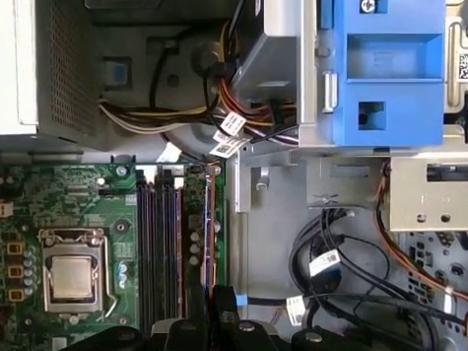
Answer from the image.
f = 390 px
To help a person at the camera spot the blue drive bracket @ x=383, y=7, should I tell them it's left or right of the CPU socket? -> right
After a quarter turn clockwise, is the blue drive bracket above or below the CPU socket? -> below
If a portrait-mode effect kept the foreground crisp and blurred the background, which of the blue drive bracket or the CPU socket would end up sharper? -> the blue drive bracket
